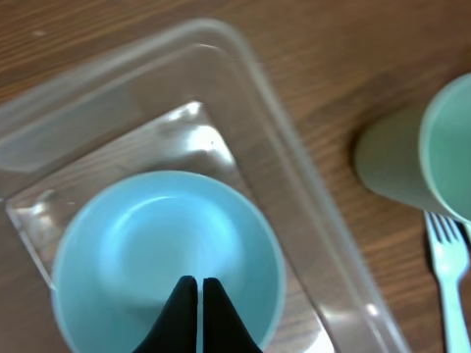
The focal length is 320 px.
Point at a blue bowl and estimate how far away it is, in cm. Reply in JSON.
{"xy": [168, 226], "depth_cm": 21.3}
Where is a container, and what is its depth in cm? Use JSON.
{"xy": [171, 106], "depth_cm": 23.2}
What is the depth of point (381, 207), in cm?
24.0
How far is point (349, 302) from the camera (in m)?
0.240
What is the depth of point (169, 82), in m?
0.231
